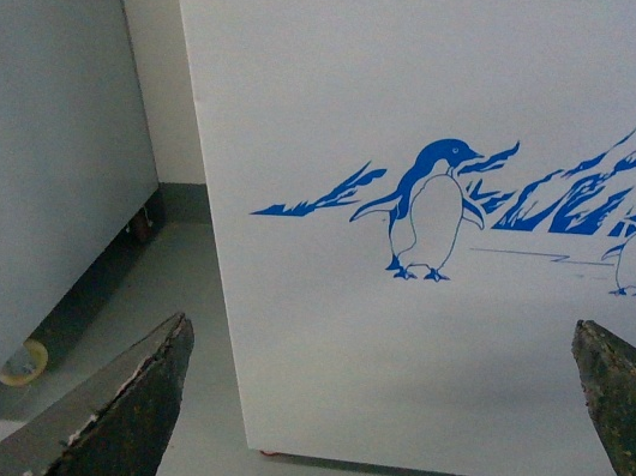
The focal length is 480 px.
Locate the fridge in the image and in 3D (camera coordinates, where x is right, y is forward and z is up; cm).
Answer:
(436, 47), at (7.8, 31.0, 12.6)

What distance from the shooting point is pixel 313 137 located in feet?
1.175

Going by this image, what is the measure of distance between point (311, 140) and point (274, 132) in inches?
1.13

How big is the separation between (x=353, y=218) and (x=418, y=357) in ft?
0.532

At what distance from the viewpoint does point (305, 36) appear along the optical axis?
0.322 m

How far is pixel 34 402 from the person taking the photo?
70.9 centimetres

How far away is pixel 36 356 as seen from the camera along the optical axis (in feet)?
2.416

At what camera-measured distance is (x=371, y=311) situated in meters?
0.436

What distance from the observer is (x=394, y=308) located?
0.430m

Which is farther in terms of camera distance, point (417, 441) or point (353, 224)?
point (417, 441)

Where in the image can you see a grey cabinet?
(40, 119)

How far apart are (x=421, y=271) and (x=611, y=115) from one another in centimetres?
18.1

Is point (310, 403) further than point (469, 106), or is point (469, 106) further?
point (310, 403)

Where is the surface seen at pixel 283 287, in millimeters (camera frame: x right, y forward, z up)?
(-31, 438, -45)

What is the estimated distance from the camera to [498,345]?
0.433m

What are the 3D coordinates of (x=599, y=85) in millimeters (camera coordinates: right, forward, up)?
(187, 306, 101)

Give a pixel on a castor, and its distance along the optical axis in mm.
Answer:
(27, 361), 717 mm

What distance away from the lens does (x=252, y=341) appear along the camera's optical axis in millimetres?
482

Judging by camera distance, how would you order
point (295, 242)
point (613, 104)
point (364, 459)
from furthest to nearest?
point (364, 459), point (295, 242), point (613, 104)
